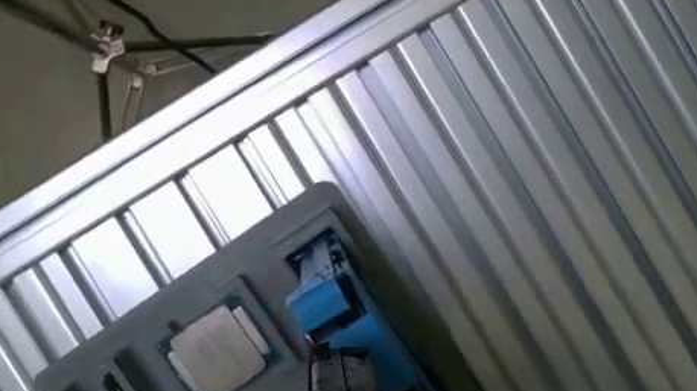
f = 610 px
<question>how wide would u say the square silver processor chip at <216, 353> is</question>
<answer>Best guess: 0.050 metres.</answer>
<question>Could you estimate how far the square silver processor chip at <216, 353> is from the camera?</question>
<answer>Its depth is about 0.325 metres.</answer>
